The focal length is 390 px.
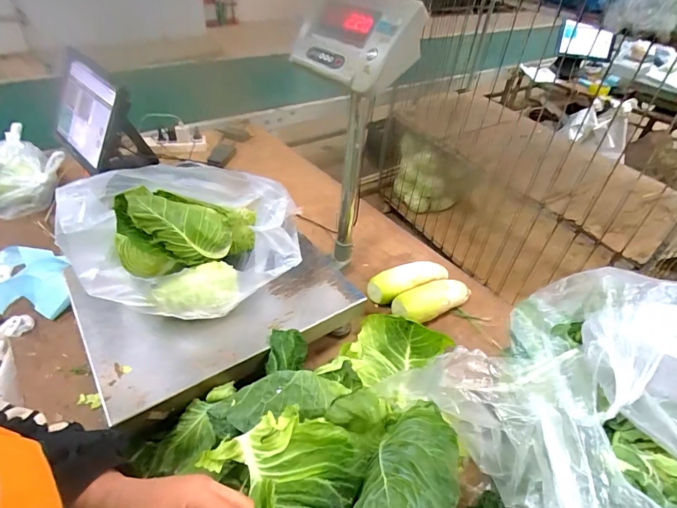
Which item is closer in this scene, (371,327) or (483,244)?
(371,327)

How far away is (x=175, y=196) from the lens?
2.382ft

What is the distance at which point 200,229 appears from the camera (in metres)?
0.698

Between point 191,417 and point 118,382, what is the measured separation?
0.130 metres

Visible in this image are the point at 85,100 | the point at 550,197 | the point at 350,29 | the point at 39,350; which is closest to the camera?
the point at 350,29

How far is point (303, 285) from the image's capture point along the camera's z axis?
82.7 cm

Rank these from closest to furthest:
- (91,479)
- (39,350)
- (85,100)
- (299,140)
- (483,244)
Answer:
1. (91,479)
2. (39,350)
3. (85,100)
4. (483,244)
5. (299,140)

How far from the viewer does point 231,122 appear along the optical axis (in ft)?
4.947

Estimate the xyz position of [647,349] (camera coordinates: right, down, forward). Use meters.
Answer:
(0.411, 0.127, 0.524)

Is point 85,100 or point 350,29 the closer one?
point 350,29

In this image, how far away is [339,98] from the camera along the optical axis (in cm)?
188.3

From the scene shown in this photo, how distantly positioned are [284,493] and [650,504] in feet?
1.442

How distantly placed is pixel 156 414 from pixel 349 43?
0.672 metres

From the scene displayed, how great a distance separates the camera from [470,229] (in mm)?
2050

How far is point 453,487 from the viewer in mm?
515

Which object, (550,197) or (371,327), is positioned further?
(550,197)

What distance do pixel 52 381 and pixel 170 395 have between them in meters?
0.305

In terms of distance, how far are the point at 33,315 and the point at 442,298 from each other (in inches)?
35.43

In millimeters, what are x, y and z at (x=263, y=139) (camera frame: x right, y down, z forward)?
(-268, -408, 1411)

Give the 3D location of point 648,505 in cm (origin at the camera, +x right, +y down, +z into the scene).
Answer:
(34.7, 28.1, 44.1)

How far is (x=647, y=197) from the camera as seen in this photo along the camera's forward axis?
4.841 feet

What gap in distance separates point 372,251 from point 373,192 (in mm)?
1486

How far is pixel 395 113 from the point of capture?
7.107 feet
